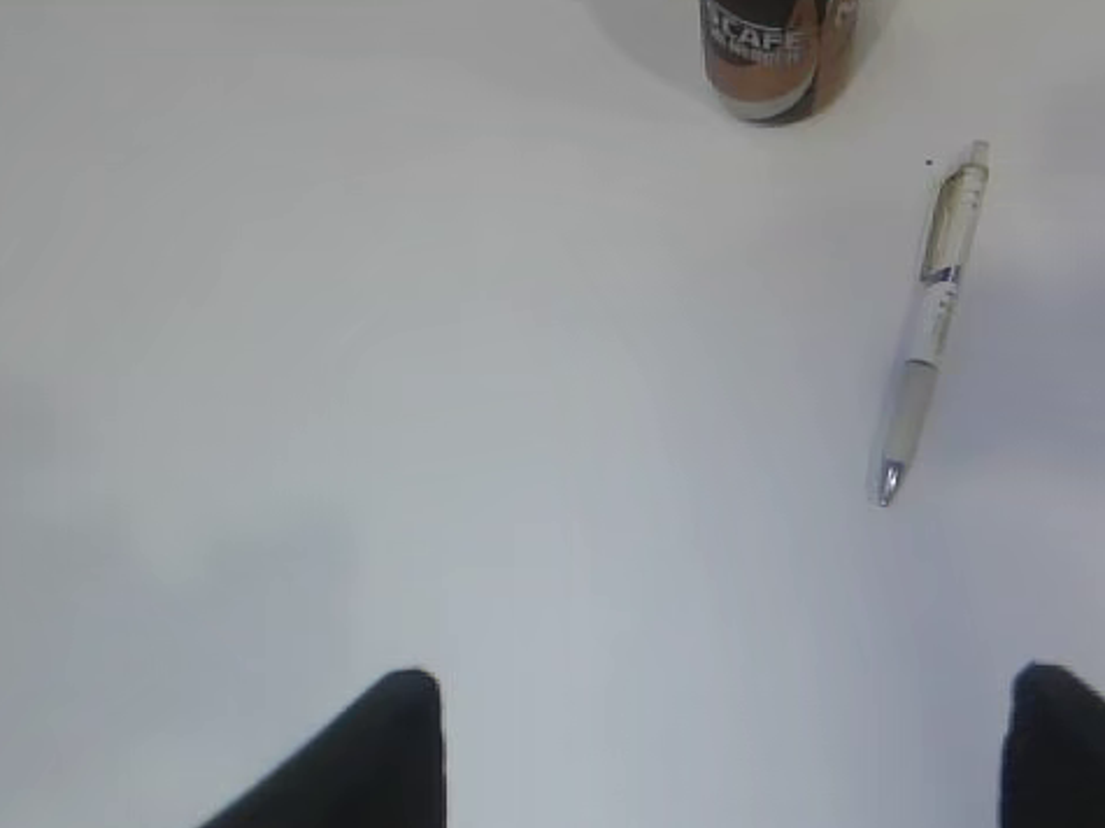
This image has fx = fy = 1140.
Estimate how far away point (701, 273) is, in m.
0.437
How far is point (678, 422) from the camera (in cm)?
42.2
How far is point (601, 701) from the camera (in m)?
0.398
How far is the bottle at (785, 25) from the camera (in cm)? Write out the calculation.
Physical size: about 5.3 cm
Edges: (703, 25), (854, 25)
Apparent size = 854 - 703 = 151 px
Depth = focal length * physical size / apparent size = 1140 * 5.3 / 151 = 40.0 cm
